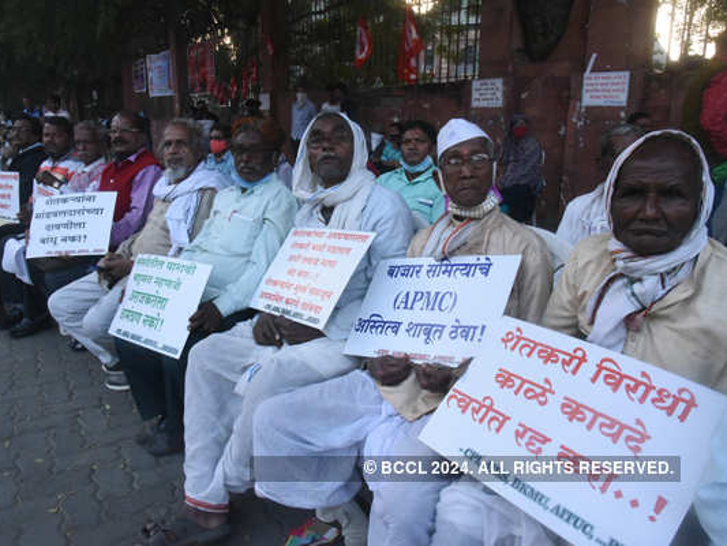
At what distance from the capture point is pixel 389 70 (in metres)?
9.44

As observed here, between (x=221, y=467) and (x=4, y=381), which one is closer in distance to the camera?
(x=221, y=467)

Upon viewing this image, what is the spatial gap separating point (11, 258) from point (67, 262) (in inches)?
40.4

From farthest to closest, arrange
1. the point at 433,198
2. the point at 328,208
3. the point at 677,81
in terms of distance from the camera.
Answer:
the point at 677,81 > the point at 433,198 > the point at 328,208

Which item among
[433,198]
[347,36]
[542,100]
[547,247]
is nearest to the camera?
[547,247]

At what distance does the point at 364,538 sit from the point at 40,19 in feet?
28.1

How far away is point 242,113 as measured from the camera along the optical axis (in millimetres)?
12054

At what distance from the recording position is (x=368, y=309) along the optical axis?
2717 mm

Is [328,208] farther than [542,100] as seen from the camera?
No

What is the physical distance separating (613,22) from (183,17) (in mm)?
7278

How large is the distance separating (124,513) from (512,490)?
213 cm

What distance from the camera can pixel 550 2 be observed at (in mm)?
7014

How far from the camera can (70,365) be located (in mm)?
4800

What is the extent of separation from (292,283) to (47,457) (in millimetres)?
1944

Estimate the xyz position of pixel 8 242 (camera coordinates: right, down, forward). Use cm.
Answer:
(-331, -29, 535)

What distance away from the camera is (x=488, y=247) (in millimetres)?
2503

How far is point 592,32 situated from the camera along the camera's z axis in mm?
6628

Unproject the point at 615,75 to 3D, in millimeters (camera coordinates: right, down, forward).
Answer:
(2841, -2220, 6549)

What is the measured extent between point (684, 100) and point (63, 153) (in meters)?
6.20

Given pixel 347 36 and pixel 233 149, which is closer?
pixel 233 149

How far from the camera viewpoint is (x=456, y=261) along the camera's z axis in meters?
2.47

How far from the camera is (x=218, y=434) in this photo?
2.81 meters

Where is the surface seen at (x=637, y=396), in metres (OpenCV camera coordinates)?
(0.77, 0.35, 1.63)
